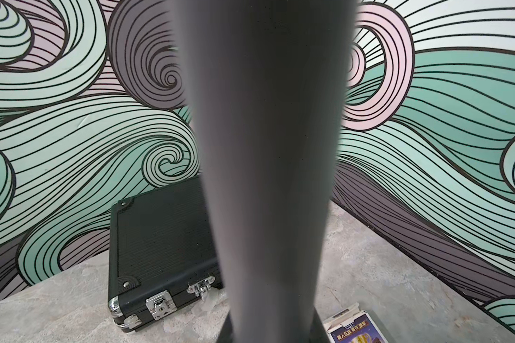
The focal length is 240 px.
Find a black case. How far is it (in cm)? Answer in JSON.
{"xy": [162, 249], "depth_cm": 34.4}
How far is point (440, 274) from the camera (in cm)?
37.5
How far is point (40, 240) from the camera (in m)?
0.40
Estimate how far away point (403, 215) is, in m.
0.40
